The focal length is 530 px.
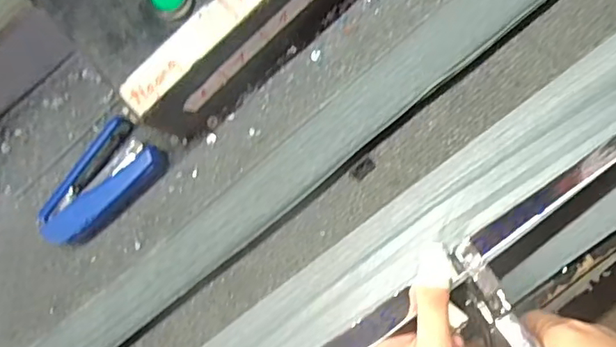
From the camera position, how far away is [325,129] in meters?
0.41

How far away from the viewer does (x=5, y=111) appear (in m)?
0.46

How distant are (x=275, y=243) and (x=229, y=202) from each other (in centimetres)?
5.2

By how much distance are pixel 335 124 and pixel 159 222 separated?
169mm

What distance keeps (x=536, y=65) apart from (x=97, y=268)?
1.292 ft

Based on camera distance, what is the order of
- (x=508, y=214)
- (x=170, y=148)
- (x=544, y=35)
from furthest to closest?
(x=170, y=148) → (x=544, y=35) → (x=508, y=214)

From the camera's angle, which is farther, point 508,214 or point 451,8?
point 451,8

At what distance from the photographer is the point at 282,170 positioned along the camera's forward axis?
16.18 inches

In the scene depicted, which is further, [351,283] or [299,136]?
[299,136]

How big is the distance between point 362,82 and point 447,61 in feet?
0.21

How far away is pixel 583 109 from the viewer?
1.009ft

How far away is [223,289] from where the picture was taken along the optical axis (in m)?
0.43

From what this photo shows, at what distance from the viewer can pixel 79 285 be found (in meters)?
0.45

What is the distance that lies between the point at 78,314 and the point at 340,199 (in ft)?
0.78

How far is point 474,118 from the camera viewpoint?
1.366 ft

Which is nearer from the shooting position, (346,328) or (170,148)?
(346,328)

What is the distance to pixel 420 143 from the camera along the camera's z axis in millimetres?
422

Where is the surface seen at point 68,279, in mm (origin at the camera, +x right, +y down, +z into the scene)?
(-201, 91, 456)

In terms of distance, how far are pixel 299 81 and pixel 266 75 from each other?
27 millimetres

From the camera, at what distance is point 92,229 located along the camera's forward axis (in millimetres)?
443

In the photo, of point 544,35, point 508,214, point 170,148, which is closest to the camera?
point 508,214

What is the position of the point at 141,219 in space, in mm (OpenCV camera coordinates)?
(-137, 40, 450)

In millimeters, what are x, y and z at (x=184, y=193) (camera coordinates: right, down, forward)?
(-101, 18, 445)
